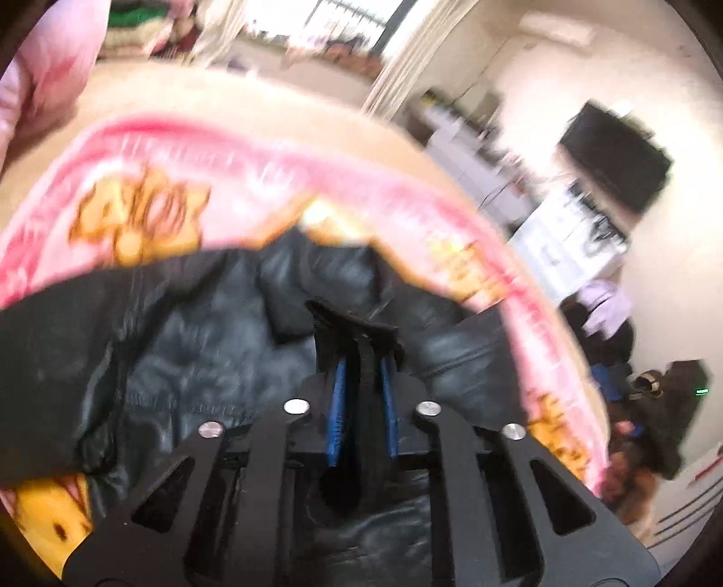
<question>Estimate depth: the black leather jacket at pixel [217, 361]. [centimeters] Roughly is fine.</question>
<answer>19 centimeters.</answer>
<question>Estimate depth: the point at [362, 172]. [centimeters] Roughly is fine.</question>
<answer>62 centimeters.</answer>
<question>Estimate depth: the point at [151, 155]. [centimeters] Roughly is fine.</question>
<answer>31 centimeters.</answer>
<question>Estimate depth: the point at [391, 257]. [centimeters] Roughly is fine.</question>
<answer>44 centimeters.</answer>
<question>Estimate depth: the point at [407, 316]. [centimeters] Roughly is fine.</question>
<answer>32 centimeters.</answer>
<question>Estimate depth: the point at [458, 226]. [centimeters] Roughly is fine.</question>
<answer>66 centimeters.</answer>
